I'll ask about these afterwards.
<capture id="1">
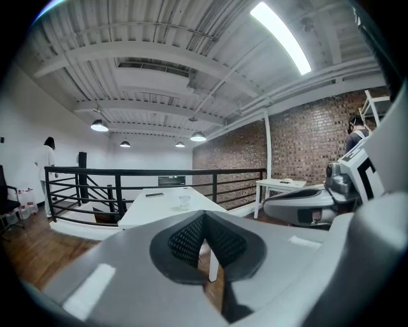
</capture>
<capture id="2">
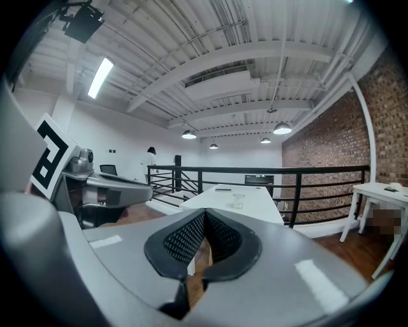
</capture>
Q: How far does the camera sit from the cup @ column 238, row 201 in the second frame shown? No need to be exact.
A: 0.5 m from the camera.
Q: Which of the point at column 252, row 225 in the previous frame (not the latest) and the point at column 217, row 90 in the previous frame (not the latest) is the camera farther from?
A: The point at column 217, row 90 in the previous frame (not the latest).
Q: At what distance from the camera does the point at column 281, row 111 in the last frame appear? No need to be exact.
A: The point at column 281, row 111 in the last frame sits about 2.9 m away.
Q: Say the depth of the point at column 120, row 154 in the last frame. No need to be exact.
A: 2.6 m from the camera.
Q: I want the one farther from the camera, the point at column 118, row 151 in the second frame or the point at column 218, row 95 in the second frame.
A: Looks like the point at column 118, row 151 in the second frame.
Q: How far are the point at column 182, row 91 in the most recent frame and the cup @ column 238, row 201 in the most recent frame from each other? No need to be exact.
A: Roughly 3.0 m in a straight line.
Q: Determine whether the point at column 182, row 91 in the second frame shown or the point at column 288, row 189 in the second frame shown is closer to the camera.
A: The point at column 182, row 91 in the second frame shown is closest.
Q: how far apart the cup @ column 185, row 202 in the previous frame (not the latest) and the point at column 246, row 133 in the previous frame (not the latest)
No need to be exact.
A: Somewhere around 3.0 m.
